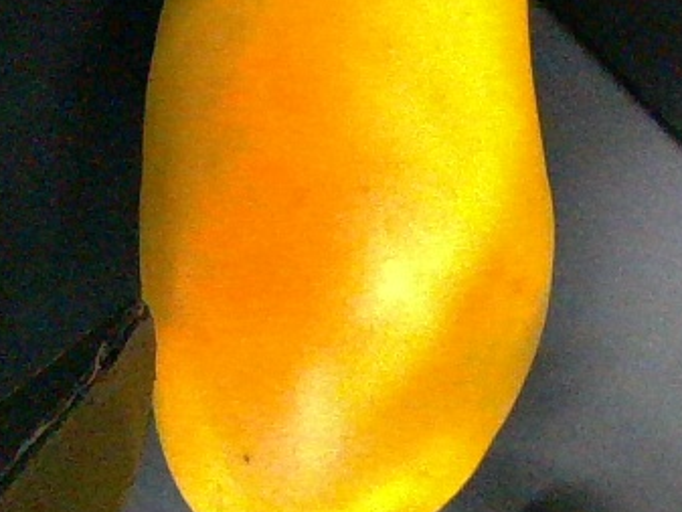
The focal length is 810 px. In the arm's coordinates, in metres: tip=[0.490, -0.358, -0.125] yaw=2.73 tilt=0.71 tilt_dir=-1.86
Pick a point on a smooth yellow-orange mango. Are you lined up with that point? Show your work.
Smooth yellow-orange mango: at (347, 187)
Where the gripper would land if lowered straight down: (481, 333)
Gap right in the picture ≈ -0.017 m
Gap up in the picture ≈ 0.019 m
Picture right, in the arm's axes = (cos(yaw), sin(yaw)) = (cos(2.73), sin(2.73)) = (-0.916, 0.400)
Picture up, in the arm's axes = (-sin(yaw), cos(yaw)) = (-0.400, -0.916)
Move = gap right × picture right + gap up × picture up = -0.017 × (-0.916, 0.400) + 0.019 × (-0.400, -0.916) = (0.008, -0.024) m
Target = tip + move = (0.490, -0.358) + (0.008, -0.024) = (0.498, -0.382) m
Distance to move = √(0.008² + (-0.024)²) = 0.025 m
Lined up (within 0.02 m)? 0.025 ≥ 0.02, so no
